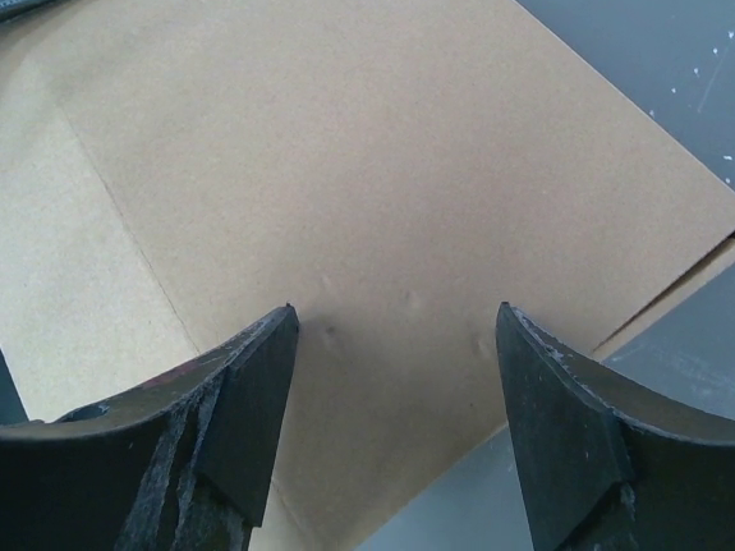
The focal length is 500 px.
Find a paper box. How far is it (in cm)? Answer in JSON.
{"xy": [384, 129], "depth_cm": 19.7}
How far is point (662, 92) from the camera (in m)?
0.25
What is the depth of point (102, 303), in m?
0.17
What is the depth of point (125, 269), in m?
0.18
